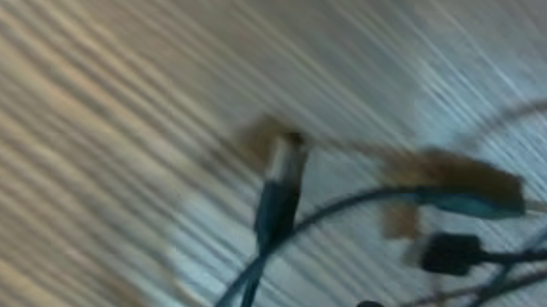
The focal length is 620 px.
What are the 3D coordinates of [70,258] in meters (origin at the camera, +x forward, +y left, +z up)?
(0.208, 0.070, -0.037)

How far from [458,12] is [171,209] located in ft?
0.35

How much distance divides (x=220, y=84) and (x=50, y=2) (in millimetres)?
54

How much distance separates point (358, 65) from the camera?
18.6cm

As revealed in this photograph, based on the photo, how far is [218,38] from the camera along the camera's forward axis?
0.17 meters

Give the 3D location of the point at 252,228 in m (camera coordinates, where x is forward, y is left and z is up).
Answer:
(0.215, 0.008, -0.025)

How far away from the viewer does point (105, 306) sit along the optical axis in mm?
223

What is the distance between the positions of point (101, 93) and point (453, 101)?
0.11 meters

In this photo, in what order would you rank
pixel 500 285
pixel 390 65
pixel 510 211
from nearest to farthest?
1. pixel 390 65
2. pixel 510 211
3. pixel 500 285

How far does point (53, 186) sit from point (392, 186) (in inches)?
4.41

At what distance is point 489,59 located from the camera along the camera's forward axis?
0.19 meters

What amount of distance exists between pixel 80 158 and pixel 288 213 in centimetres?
7.3

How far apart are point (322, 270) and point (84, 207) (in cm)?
9.0

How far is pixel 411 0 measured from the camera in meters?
0.18

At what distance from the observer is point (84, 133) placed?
18.1cm

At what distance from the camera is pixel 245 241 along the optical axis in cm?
21.8

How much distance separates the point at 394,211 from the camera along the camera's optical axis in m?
0.22

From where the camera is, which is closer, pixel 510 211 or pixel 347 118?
pixel 347 118

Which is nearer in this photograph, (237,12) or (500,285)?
(237,12)

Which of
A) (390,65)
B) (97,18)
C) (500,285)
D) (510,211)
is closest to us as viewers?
(97,18)

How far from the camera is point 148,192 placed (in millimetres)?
197

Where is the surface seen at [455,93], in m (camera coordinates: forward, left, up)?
(0.199, -0.055, 0.019)

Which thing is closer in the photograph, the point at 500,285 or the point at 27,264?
the point at 27,264
